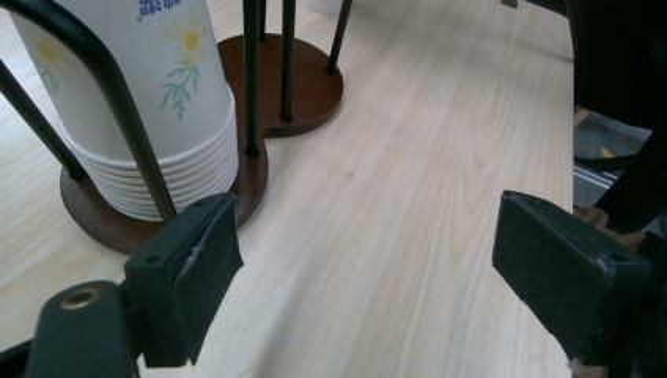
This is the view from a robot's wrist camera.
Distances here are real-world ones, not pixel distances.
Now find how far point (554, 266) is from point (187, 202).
5.9 inches
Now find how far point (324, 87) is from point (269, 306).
6.3 inches
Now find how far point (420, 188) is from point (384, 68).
5.1 inches
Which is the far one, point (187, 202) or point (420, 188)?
point (420, 188)
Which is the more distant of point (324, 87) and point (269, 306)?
point (324, 87)
